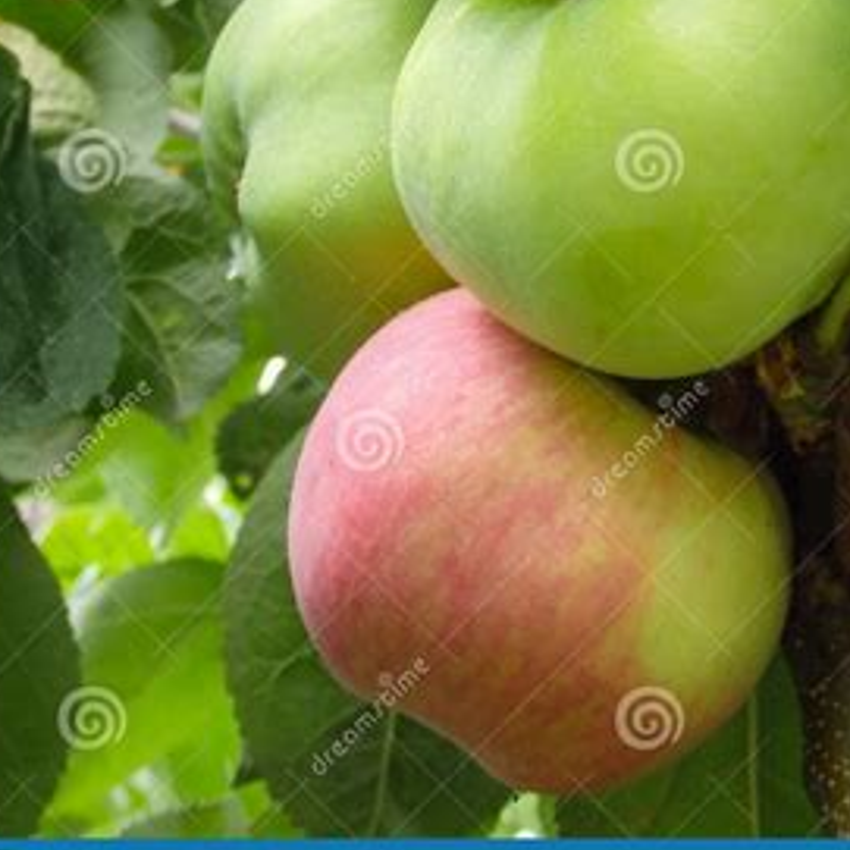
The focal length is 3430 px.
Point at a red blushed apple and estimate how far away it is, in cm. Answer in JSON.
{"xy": [528, 553], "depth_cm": 48.3}
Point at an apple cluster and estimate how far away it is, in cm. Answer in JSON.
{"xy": [675, 252], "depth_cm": 46.1}
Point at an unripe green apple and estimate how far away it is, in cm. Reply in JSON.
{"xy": [650, 120], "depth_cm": 45.6}
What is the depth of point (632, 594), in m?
0.486
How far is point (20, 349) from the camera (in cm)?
62.3
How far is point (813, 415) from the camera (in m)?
0.504
